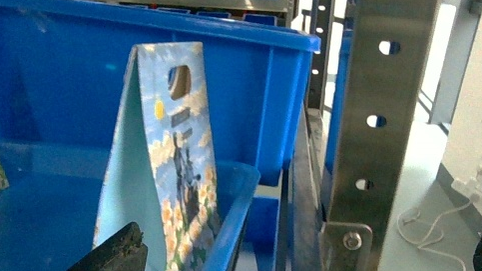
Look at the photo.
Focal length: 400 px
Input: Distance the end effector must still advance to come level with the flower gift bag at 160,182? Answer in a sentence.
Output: The remaining forward travel before the fingers are even with the flower gift bag at 160,182 is 3.7 inches.
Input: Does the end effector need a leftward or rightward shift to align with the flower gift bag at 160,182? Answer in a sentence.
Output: Measured against the claw, the flower gift bag at 160,182 lies left.
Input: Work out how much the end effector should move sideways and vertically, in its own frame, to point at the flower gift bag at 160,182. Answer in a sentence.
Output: The in-plane displacement from the gripper axis to the flower gift bag at 160,182 amounts to 2.7 inches left and 2.0 inches down.
